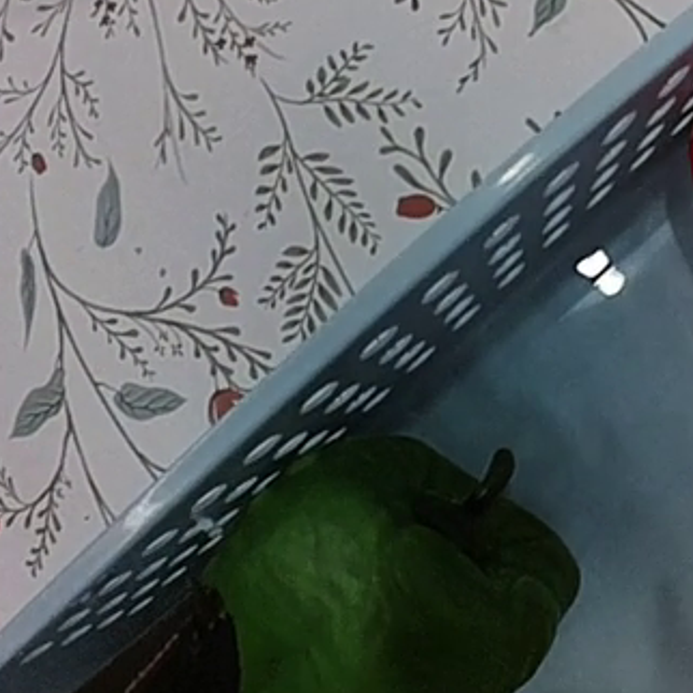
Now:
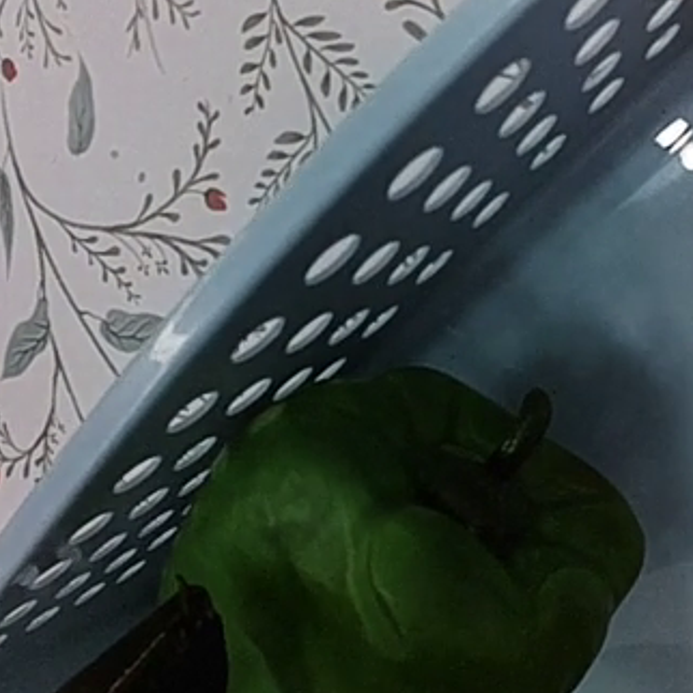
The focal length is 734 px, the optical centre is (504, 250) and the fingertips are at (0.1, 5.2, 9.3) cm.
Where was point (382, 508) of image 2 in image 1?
[395, 526]
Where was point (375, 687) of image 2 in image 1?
[391, 655]
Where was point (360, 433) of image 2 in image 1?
[374, 474]
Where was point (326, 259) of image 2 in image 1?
[375, 342]
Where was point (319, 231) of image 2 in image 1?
[378, 325]
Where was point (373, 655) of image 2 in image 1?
[389, 629]
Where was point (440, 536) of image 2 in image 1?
[438, 546]
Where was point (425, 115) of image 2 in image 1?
[455, 251]
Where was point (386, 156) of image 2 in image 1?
[426, 279]
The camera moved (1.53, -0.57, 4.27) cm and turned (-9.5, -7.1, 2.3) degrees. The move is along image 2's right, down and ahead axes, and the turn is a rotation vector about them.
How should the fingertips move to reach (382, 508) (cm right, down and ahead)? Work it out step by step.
Same point in image 1: (395, 526)
Lens distortion: significant, but it mostly cancels in the depth
Corrected for the turn = (395, 526) rotated by (9.5, 7.1, -2.3) degrees = (498, 394)
Shift in x = 498 - 382 = 116 px
Pixels from centre = 498 - 504 = -6 px
Depth = (focal length · move right - pixels from centre · move ahead) / shift = (734 · 1.53 - (-6) · 4.27) / 116 = (1123.02 - (-25.62)) / 116 = 1148.64 / 116 = 9.9 cm
Right of the camera ≈ -1.7 cm
Down from the camera ≈ 3.7 cm
Offset = (right, down, depth) - fingertips = (-1.7, 3.7, 9.9) - (0.1, 5.2, 9.3) = (-1.8, -1.5, 0.6) cm
Between the fingers? maybe
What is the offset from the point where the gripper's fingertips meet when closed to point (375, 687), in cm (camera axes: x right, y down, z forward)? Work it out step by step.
Same point in image 1: (391, 655)
Lens distortion: significant, but it mostly cancels in the depth
Corrected for the turn = (391, 655) rotated by (9.5, 7.1, -2.3) degrees = (500, 507)
Shift in y = 507 - 687 = -180 px
Pixels from centre = 507 - 250 = 257 px
Depth = (focal length · move down - pixels from centre · move ahead) / shift = (734 · (-0.57) - 257 · 4.27) / (-180) = (-418.38 - 1097.39) / (-180) = -1515.77 / (-180) = 8.4 cm
Right of the camera ≈ -1.7 cm
Down from the camera ≈ 5.8 cm
Offset = (right, down, depth) - fingertips = (-1.7, 5.8, 8.4) - (0.1, 5.2, 9.3) = (-1.8, 0.6, -0.9) cm
Between the fingers? yes
